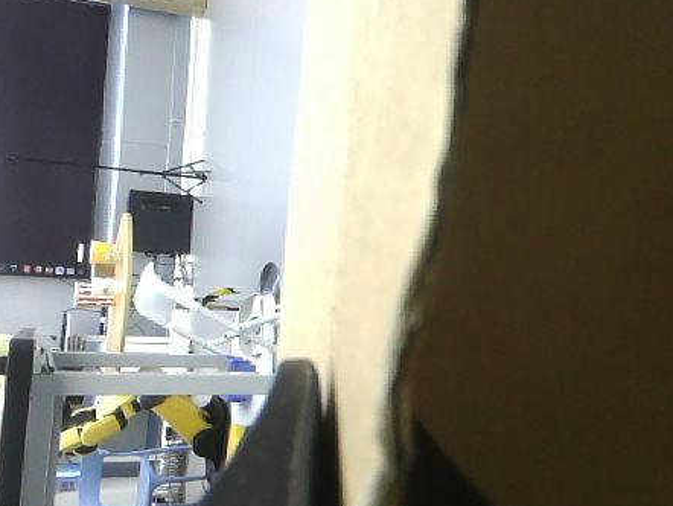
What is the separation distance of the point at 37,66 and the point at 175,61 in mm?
758

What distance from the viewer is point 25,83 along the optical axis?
4071mm

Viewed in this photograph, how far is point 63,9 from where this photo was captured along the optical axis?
162.61 inches

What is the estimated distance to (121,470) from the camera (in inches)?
158.37

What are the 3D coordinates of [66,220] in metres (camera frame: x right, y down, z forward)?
(-1.503, -0.184, 4.184)

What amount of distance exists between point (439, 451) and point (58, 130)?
4.404 m

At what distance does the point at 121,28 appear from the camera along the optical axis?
4.263 m

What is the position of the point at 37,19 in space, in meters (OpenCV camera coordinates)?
(-1.634, -1.280, 4.080)

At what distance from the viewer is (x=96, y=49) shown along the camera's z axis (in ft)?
13.816

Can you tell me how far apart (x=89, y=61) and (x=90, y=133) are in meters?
0.401

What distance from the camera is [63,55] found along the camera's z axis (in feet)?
13.589

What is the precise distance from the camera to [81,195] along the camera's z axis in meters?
4.211

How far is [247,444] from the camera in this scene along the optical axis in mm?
93

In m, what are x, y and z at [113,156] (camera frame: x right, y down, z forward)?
(-1.271, -0.553, 4.270)

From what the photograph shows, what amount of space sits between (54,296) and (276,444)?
4.373 metres

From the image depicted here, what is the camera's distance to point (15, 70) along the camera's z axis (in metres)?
4.052
